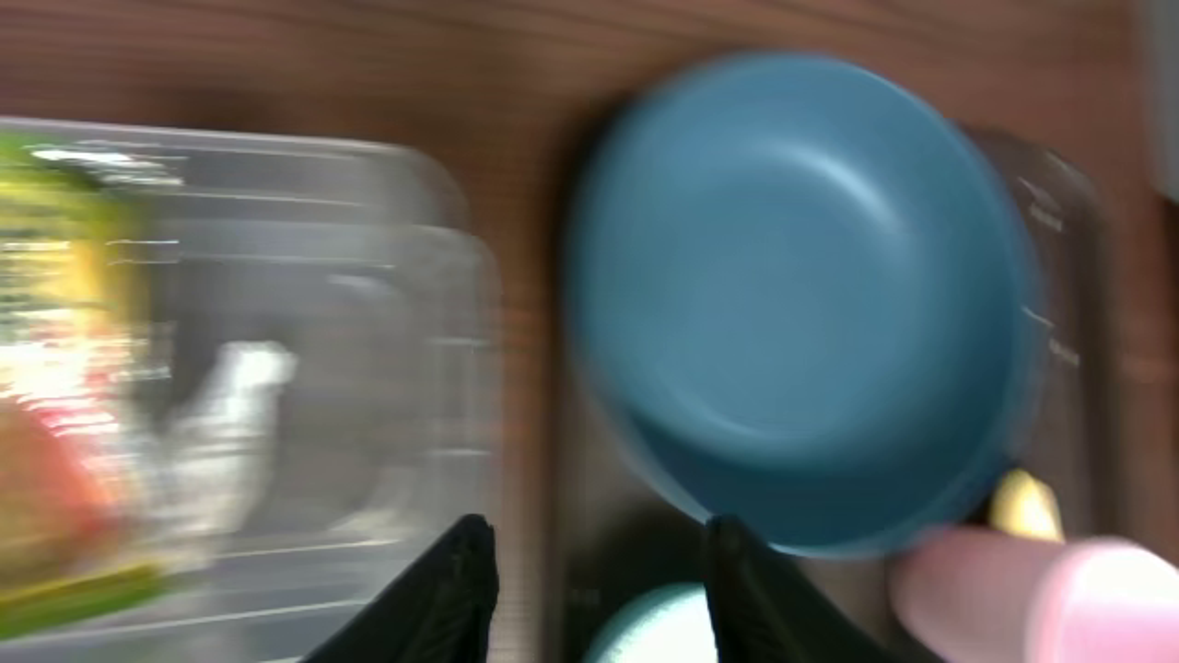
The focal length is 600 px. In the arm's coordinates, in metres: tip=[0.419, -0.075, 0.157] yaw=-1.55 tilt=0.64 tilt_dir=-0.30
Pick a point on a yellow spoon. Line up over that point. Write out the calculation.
Yellow spoon: pixel (1023, 501)
Where the gripper would land: (501, 467)
Offset right in the image ≈ 0.254 m
Offset up in the image ≈ -0.018 m
Image right, in the arm's axes = (cos(yaw), sin(yaw)) = (cos(-1.55), sin(-1.55)) = (0.021, -1.000)
Image up, in the arm's axes = (-sin(yaw), cos(yaw)) = (1.000, 0.021)
Move = offset right * image right + offset up * image up = 0.254 * (0.021, -1.000) + (-0.018) * (1.000, 0.021) = (-0.013, -0.254) m
Goal = tip + move = (0.419, -0.075) + (-0.013, -0.254) = (0.406, -0.329) m
Distance to move = sqrt((-0.013)^2 + (-0.254)^2) = 0.254 m
Already lined up (within 0.02 m)? 0.254 >= 0.02, so no
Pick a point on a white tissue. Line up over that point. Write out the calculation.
White tissue: pixel (233, 422)
Where the gripper would land: (501, 467)
Offset right in the image ≈ -0.095 m
Offset up in the image ≈ 0.018 m
Image right, in the arm's axes = (cos(yaw), sin(yaw)) = (cos(-1.55), sin(-1.55)) = (0.021, -1.000)
Image up, in the arm's axes = (-sin(yaw), cos(yaw)) = (1.000, 0.021)
Move = offset right * image right + offset up * image up = -0.095 * (0.021, -1.000) + 0.018 * (1.000, 0.021) = (0.016, 0.095) m
Goal = tip + move = (0.419, -0.075) + (0.016, 0.095) = (0.435, 0.020) m
Distance to move = sqrt(0.016^2 + 0.095^2) = 0.096 m
Already lined up (within 0.02 m)? 0.096 >= 0.02, so no
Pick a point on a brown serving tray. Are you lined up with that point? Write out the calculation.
Brown serving tray: pixel (618, 525)
Where the gripper would land: (501, 467)
Offset right in the image ≈ 0.050 m
Offset up in the image ≈ -0.025 m
Image right, in the arm's axes = (cos(yaw), sin(yaw)) = (cos(-1.55), sin(-1.55)) = (0.021, -1.000)
Image up, in the arm's axes = (-sin(yaw), cos(yaw)) = (1.000, 0.021)
Move = offset right * image right + offset up * image up = 0.050 * (0.021, -1.000) + (-0.025) * (1.000, 0.021) = (-0.024, -0.051) m
Goal = tip + move = (0.419, -0.075) + (-0.024, -0.051) = (0.395, -0.126) m
Distance to move = sqrt((-0.024)^2 + (-0.051)^2) = 0.056 m
Lined up (within 0.02 m)? 0.056 >= 0.02, so no
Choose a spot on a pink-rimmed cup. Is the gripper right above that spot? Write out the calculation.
Pink-rimmed cup: pixel (1032, 599)
Where the gripper would land: (501, 467)
Offset right in the image ≈ 0.180 m
Offset up in the image ≈ -0.042 m
Image right, in the arm's axes = (cos(yaw), sin(yaw)) = (cos(-1.55), sin(-1.55)) = (0.021, -1.000)
Image up, in the arm's axes = (-sin(yaw), cos(yaw)) = (1.000, 0.021)
Move = offset right * image right + offset up * image up = 0.180 * (0.021, -1.000) + (-0.042) * (1.000, 0.021) = (-0.038, -0.181) m
Goal = tip + move = (0.419, -0.075) + (-0.038, -0.181) = (0.381, -0.256) m
Distance to move = sqrt((-0.038)^2 + (-0.181)^2) = 0.185 m
Lined up (within 0.02 m)? 0.185 >= 0.02, so no
